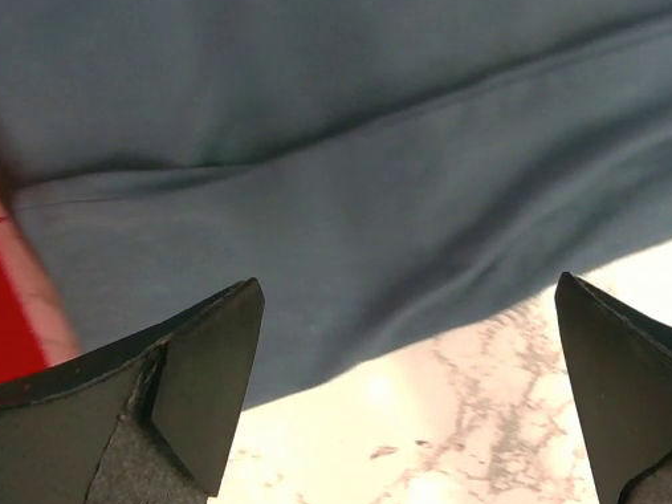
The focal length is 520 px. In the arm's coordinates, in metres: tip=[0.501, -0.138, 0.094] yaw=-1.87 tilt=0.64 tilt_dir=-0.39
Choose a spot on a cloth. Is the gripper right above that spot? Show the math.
Cloth: at (399, 114)
Spot straight below the gripper: (395, 225)
Gap right in the image ≈ 0.002 m
Gap up in the image ≈ 0.048 m
Image right, in the arm's axes = (cos(yaw), sin(yaw)) = (cos(-1.87), sin(-1.87)) = (-0.295, -0.956)
Image up, in the arm's axes = (-sin(yaw), cos(yaw)) = (0.956, -0.295)
Move = gap right × image right + gap up × image up = 0.002 × (-0.295, -0.956) + 0.048 × (0.956, -0.295) = (0.045, -0.016) m
Goal = tip + move = (0.501, -0.138) + (0.045, -0.016) = (0.546, -0.154) m
Length of the move = √(0.045² + (-0.016)²) = 0.048 m
Lined up (within 0.02 m)? 0.048 ≥ 0.02, so no
